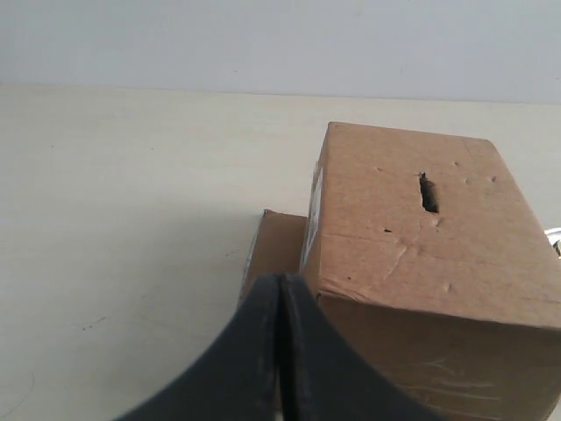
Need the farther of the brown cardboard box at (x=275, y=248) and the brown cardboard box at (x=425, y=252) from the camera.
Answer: the brown cardboard box at (x=275, y=248)
